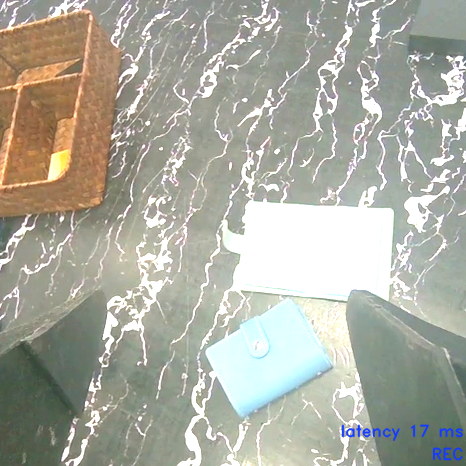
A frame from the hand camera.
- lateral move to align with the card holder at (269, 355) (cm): 4.1 to the right
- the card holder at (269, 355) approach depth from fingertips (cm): 10.7
